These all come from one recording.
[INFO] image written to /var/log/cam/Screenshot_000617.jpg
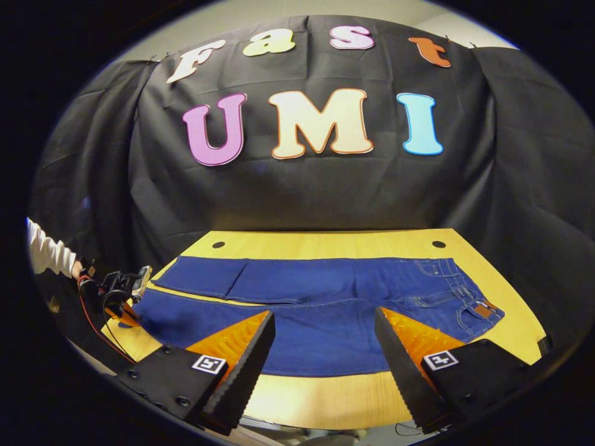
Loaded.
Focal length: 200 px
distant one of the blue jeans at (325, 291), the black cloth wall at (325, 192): black cloth wall
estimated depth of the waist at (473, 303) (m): 0.29
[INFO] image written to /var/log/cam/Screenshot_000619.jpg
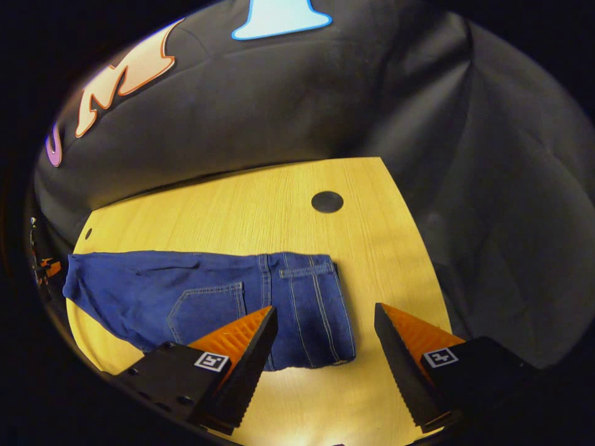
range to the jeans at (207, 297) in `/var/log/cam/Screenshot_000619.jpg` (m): 0.23
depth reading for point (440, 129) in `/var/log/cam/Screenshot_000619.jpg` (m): 0.32
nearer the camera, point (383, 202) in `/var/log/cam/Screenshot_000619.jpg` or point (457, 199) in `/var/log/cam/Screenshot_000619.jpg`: point (383, 202) in `/var/log/cam/Screenshot_000619.jpg`
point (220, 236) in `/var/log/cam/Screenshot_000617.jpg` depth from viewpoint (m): 0.83
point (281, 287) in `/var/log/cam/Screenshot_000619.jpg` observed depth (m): 0.22
